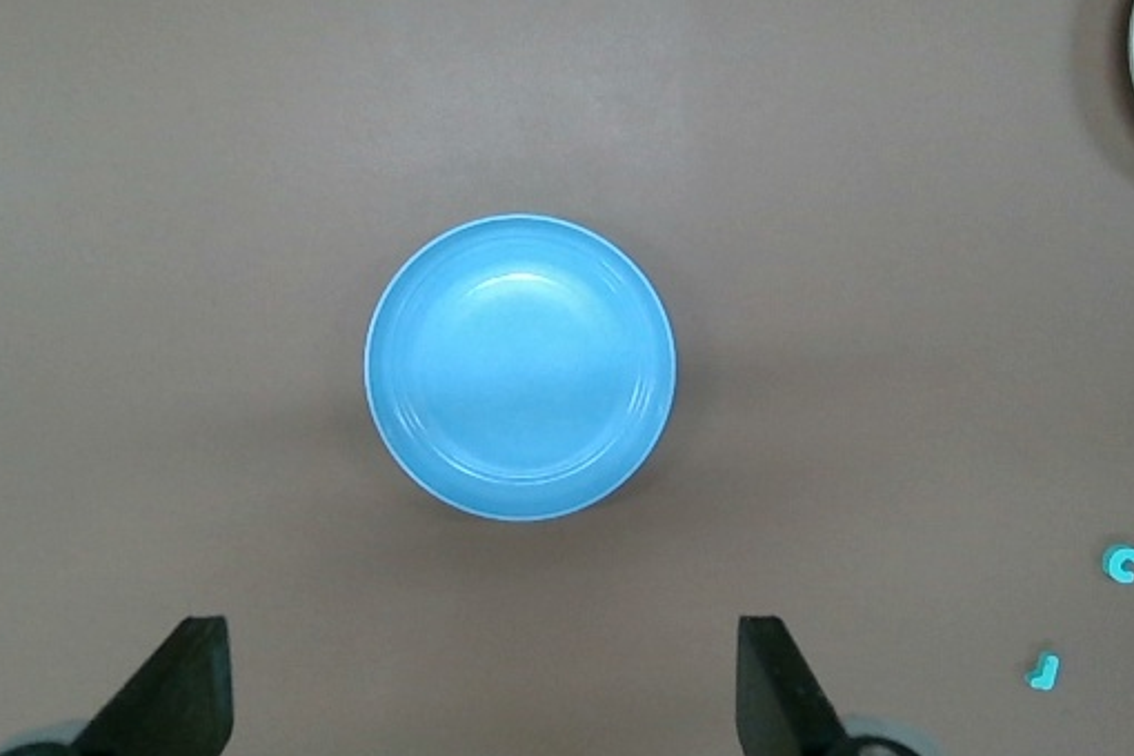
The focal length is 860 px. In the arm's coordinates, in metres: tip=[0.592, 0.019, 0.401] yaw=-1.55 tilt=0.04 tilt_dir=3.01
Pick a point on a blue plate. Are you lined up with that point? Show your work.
Blue plate: pixel (523, 370)
Spot straight below the gripper: (529, 327)
Error right in the picture ≈ -0.005 m
Error up in the picture ≈ -0.028 m
Picture right, in the arm's axes = (cos(yaw), sin(yaw)) = (cos(-1.55), sin(-1.55)) = (0.021, -1.000)
Picture up, in the arm's axes = (-sin(yaw), cos(yaw)) = (1.000, 0.021)
Move = error right × picture right + error up × picture up = -0.005 × (0.021, -1.000) + (-0.028) × (1.000, 0.021) = (-0.028, 0.004) m
Target = tip + move = (0.592, 0.019) + (-0.028, 0.004) = (0.564, 0.023) m
Distance to move = √((-0.028)² + 0.004²) = 0.028 m
Lined up (within 0.02 m)? 0.028 ≥ 0.02, so no
